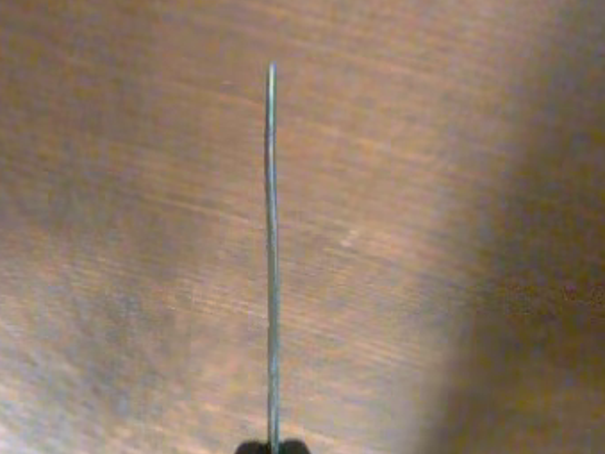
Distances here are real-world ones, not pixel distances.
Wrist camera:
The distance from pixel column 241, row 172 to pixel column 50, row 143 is 0.047 m.
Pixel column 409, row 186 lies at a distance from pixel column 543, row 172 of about 0.032 m.
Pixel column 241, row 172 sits 0.140 m from the camera.
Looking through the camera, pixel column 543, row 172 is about 0.141 m away.
